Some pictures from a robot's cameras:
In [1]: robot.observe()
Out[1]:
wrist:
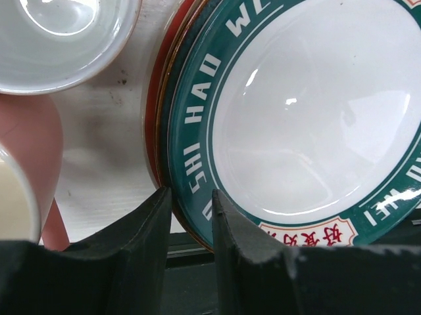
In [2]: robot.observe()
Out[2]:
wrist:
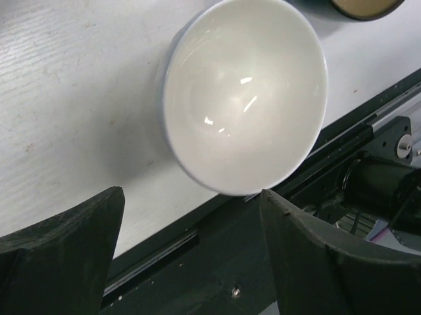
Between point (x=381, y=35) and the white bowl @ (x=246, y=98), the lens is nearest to the white bowl @ (x=246, y=98).
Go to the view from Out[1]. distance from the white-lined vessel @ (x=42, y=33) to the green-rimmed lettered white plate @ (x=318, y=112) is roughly 17 cm
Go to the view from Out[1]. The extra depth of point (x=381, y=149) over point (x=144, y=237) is 12 cm.
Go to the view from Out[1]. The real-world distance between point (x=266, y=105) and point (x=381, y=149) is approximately 10 cm.
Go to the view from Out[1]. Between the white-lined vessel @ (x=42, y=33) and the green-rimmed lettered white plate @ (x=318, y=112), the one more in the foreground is the white-lined vessel.
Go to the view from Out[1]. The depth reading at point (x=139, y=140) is 19 cm.
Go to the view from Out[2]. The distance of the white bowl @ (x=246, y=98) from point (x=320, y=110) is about 6 cm.
